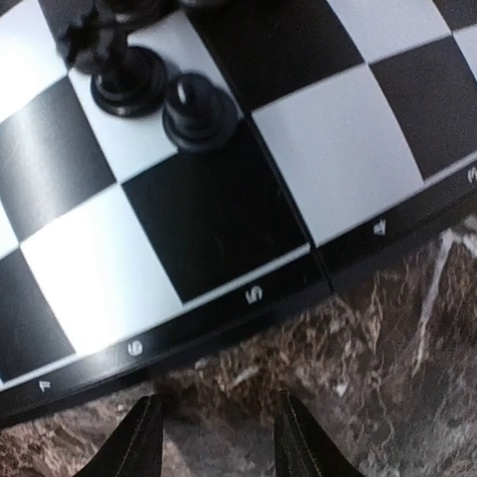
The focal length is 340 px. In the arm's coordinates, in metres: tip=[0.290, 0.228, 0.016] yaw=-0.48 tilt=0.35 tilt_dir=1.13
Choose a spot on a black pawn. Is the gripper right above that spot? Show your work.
Black pawn: at (201, 113)
Spot straight below the gripper: (219, 406)
Gap right in the image ≈ -0.003 m
Gap up in the image ≈ 0.077 m
Image right, in the arm's axes = (cos(yaw), sin(yaw)) = (cos(-0.48), sin(-0.48)) = (0.887, -0.462)
Image up, in the arm's axes = (-sin(yaw), cos(yaw)) = (0.462, 0.887)
Move = gap right × image right + gap up × image up = -0.003 × (0.887, -0.462) + 0.077 × (0.462, 0.887) = (0.033, 0.070) m
New position = tip + move = (0.290, 0.228) + (0.033, 0.070) = (0.323, 0.298) m
Distance to move = √(0.033² + 0.070²) = 0.077 m
Lined up (within 0.02 m)? 0.077 ≥ 0.02, so no
